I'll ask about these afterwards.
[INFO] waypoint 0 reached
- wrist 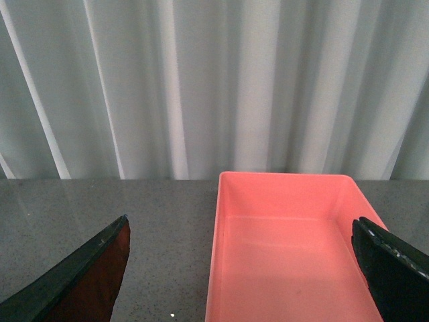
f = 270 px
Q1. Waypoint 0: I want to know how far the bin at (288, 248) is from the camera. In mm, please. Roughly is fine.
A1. Around 476 millimetres.

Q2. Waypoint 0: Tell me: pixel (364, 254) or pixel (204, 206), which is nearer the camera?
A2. Pixel (364, 254) is closer.

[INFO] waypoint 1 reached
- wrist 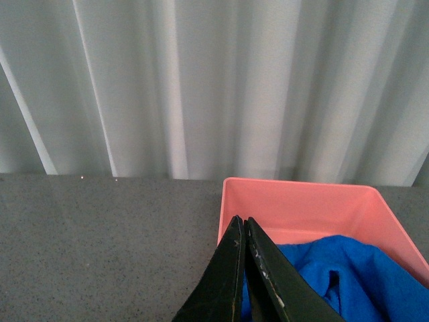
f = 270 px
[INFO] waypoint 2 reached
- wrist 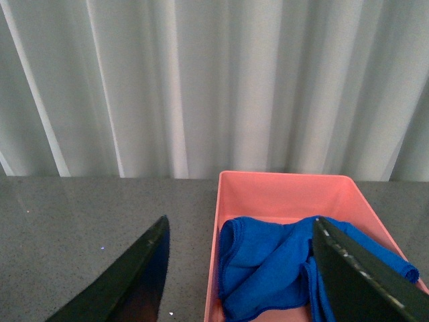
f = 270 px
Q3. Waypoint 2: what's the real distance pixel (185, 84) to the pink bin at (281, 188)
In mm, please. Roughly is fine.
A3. ~295 millimetres

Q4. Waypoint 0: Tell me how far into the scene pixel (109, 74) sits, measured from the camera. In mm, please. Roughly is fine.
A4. Its depth is about 554 millimetres.

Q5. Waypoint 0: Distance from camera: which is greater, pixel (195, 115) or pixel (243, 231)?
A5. Pixel (195, 115) is further away.

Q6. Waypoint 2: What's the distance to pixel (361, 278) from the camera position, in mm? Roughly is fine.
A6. Looks like 72 millimetres.

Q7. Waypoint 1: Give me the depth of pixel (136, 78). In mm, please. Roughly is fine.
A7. Around 522 millimetres.

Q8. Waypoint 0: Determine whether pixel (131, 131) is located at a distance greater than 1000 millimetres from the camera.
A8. No.

